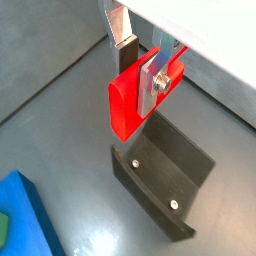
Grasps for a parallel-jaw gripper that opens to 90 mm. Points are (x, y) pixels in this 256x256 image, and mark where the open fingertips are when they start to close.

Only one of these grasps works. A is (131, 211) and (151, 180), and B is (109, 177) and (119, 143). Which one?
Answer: A

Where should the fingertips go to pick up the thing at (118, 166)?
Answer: [[137, 209], [150, 188]]

